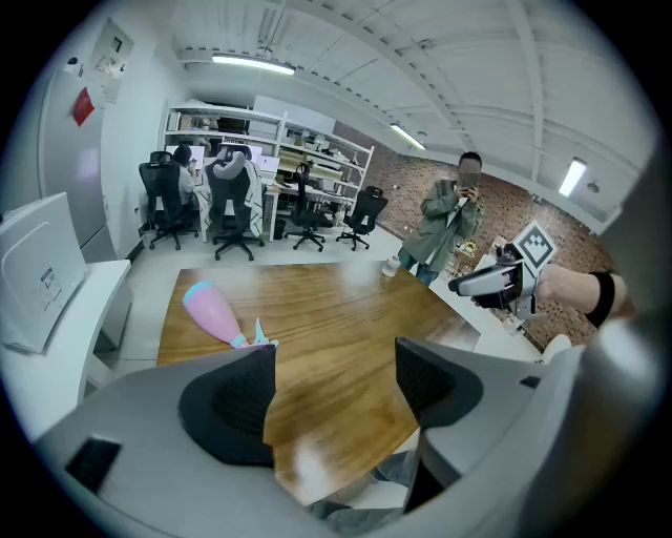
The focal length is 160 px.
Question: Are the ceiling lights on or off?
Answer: The ceiling lights are on.

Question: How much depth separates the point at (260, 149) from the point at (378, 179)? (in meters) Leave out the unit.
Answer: 3.22

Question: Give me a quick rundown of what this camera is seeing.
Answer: It's a fisheye view of an office with a wooden table in front and the gripper's own jaws at the bottom edge. Desks, black office chairs and shelving are at the back, with people seated there. Someone in a green coat stands near a brick wall, and an arm with a second gripper device reaches in from the right.

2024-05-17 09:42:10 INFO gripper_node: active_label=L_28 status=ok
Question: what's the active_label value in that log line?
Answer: L_28

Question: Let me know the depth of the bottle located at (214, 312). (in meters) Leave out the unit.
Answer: 0.26

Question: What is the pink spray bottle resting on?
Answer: It's resting on the wooden table.

